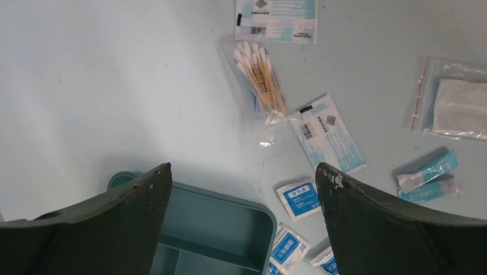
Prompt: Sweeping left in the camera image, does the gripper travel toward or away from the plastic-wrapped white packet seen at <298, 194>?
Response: away from

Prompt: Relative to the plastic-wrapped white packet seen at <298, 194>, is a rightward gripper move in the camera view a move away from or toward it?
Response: toward

